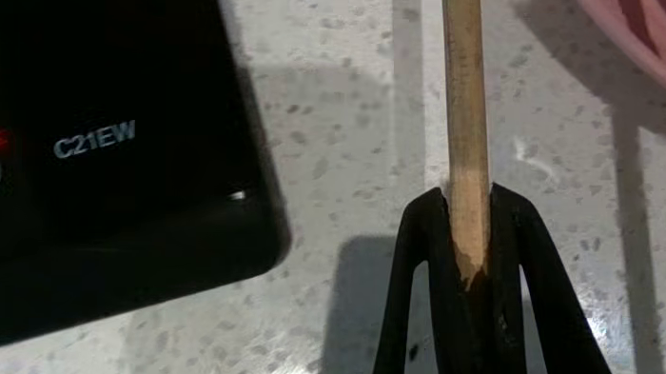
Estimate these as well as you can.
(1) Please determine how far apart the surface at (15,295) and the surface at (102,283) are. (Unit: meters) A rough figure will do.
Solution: 0.02 m
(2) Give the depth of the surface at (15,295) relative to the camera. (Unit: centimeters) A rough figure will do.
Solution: 17 cm
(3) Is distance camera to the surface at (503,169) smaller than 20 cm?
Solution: yes
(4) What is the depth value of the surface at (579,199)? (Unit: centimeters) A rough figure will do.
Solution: 15 cm
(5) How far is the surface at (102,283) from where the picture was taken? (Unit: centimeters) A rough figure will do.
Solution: 16 cm
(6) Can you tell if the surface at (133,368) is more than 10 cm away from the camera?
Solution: yes
